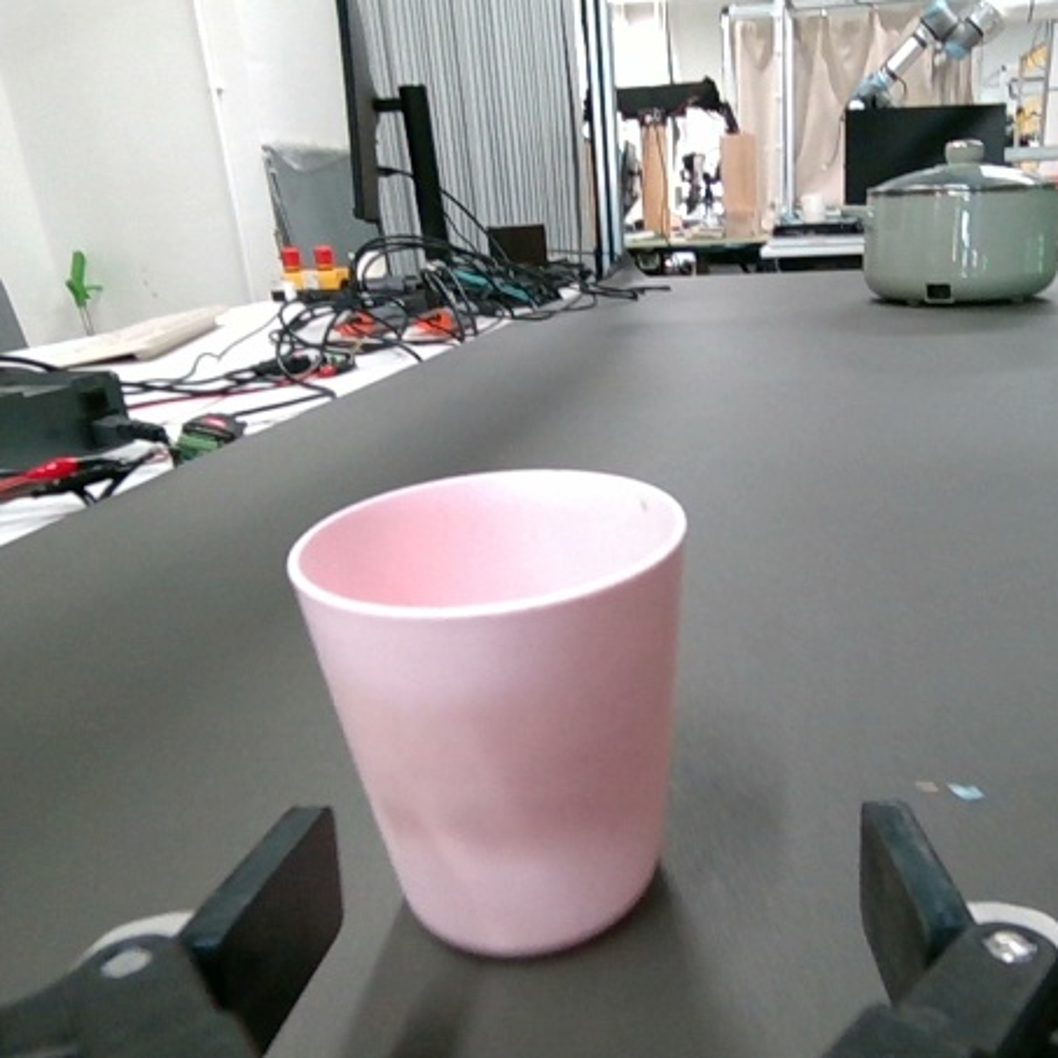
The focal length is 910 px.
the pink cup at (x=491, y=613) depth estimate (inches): 5.6
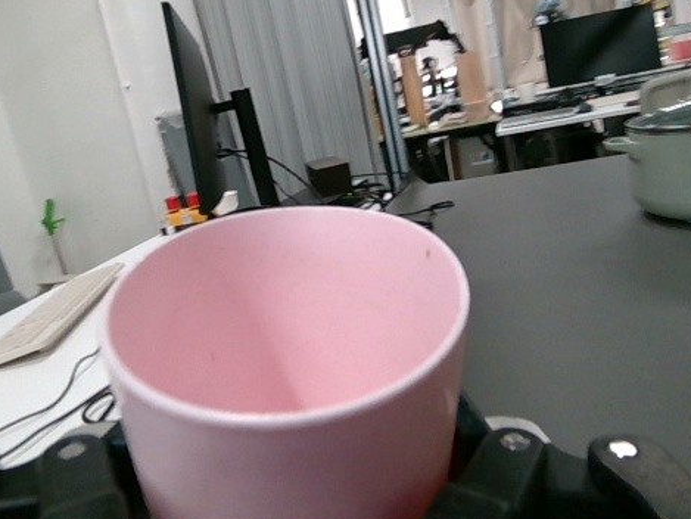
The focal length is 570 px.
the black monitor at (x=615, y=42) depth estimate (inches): 108.1
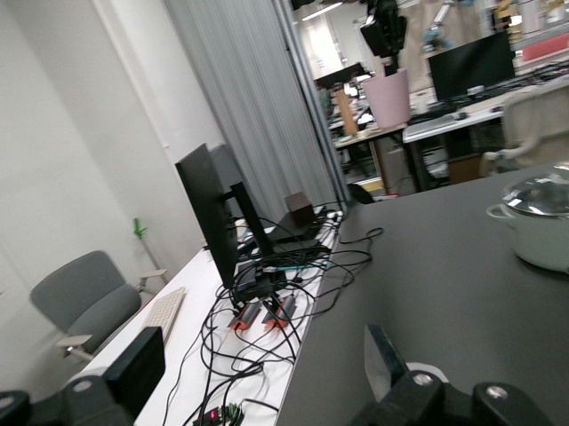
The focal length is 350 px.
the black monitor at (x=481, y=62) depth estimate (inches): 94.7
